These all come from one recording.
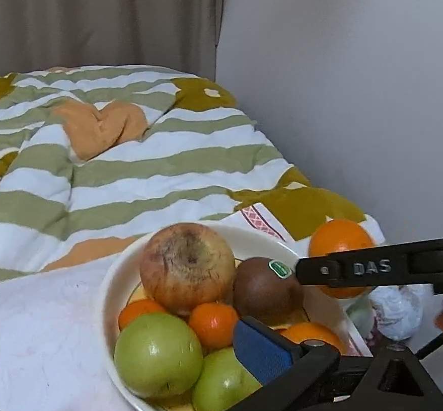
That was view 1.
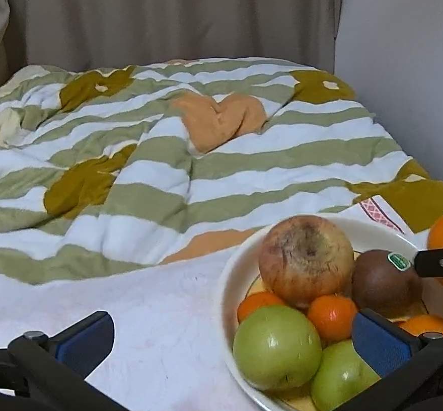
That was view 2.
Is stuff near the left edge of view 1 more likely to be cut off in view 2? no
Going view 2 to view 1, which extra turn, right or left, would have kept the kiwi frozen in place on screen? left
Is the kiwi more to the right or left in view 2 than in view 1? right
